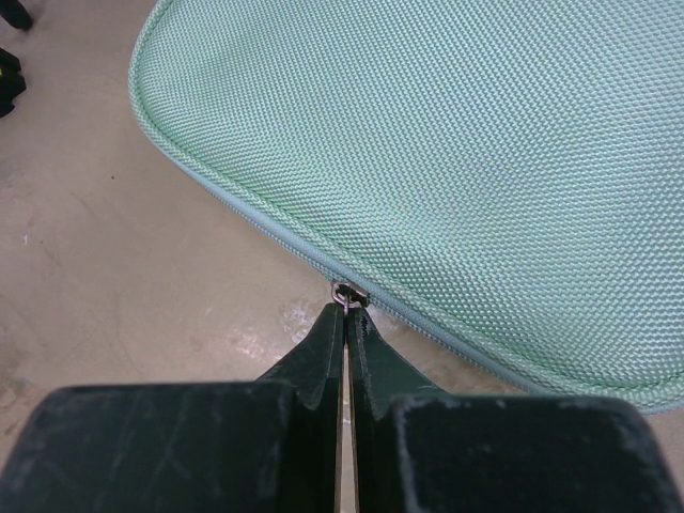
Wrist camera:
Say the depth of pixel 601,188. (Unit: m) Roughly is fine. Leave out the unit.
0.13
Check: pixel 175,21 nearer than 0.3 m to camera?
Yep
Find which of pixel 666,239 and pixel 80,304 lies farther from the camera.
pixel 80,304
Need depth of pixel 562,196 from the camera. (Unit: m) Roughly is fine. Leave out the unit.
0.13
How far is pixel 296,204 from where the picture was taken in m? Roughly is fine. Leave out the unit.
0.13
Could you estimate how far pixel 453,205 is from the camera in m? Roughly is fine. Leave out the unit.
0.12
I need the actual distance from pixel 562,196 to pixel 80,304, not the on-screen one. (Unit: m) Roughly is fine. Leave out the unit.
0.29
